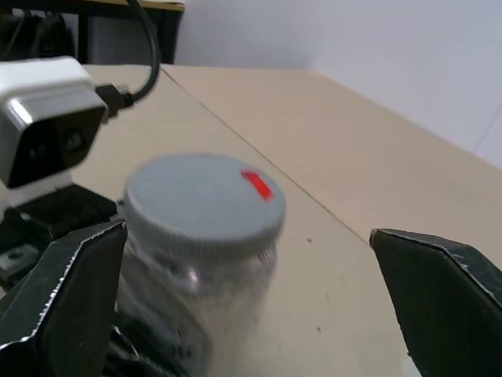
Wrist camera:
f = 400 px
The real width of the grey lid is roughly five centimetres.
